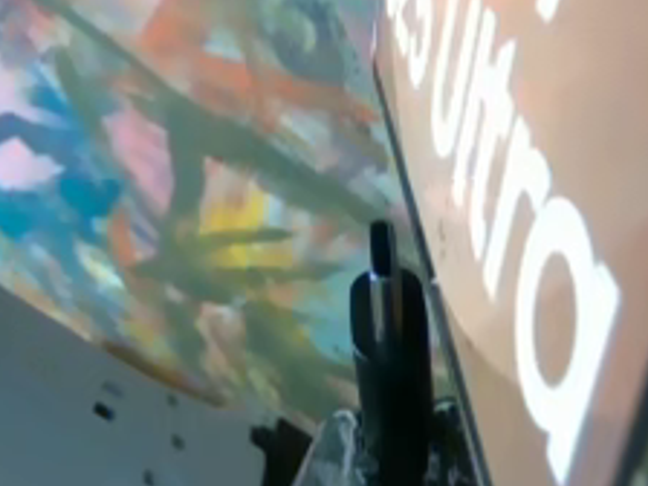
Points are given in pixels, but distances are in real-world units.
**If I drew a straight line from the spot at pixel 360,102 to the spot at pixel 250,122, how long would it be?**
Roughly 15 centimetres in a straight line.

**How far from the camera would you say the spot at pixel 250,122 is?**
The spot at pixel 250,122 sits about 110 centimetres away.

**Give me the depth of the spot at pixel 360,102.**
The depth is 101 centimetres.

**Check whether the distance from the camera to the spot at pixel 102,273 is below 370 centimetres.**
Yes

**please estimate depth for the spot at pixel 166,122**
Its depth is about 115 centimetres.

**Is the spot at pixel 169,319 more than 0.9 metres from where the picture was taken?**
Yes

